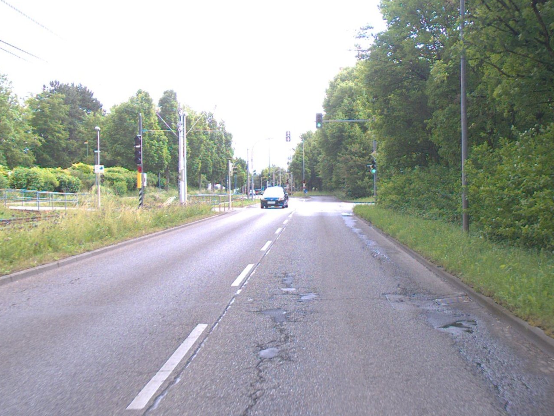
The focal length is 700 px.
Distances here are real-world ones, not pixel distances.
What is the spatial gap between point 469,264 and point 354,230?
44.5 ft

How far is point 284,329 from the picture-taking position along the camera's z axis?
25.3ft

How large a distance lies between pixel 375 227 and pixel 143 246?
34.2 feet

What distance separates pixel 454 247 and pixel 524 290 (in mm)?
6064

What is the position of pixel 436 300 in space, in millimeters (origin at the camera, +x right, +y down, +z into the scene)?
(2273, 1253, 9837)

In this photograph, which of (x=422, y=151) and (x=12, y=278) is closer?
(x=12, y=278)

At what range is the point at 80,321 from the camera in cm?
825

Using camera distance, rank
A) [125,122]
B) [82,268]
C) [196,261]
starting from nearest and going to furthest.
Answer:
[82,268] < [196,261] < [125,122]

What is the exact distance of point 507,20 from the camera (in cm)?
1403

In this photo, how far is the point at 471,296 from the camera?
389 inches

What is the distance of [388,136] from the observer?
1393 inches

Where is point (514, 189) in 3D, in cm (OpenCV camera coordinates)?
(484, -35, 1387)

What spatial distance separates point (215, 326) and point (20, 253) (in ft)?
22.2

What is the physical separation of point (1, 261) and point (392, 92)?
20.3 metres

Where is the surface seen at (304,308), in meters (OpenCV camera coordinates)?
(0.36, 1.23, 9.02)

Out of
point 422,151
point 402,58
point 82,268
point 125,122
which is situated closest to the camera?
point 82,268

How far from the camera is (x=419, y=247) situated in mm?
15435

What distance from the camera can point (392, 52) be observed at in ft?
79.1

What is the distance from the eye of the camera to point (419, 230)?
59.9ft

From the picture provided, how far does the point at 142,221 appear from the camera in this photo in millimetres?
22283

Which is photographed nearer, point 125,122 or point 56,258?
point 56,258

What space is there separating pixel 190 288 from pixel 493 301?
468 cm

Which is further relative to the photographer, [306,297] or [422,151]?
[422,151]
